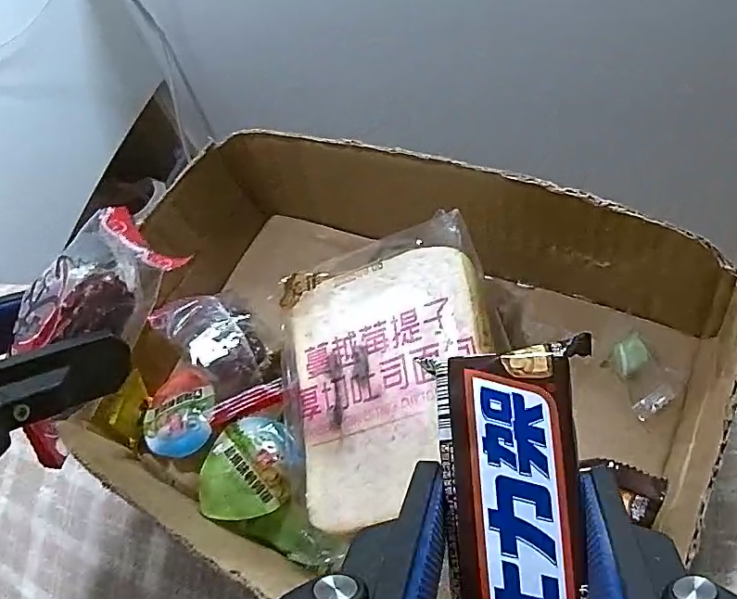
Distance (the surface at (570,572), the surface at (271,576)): 123 millimeters.
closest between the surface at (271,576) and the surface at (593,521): The surface at (593,521).
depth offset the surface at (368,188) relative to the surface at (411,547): 172 millimeters.
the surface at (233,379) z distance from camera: 244 millimeters.
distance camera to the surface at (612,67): 563 millimeters.
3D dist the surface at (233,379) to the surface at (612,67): 542 millimeters.
